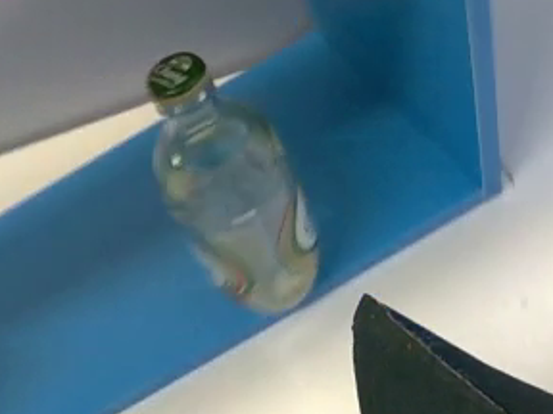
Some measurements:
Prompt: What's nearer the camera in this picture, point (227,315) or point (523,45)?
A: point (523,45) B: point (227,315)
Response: B: point (227,315)

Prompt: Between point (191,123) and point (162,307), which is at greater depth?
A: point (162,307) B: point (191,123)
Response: A: point (162,307)

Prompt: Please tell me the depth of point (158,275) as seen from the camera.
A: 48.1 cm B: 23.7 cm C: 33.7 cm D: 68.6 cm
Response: A: 48.1 cm

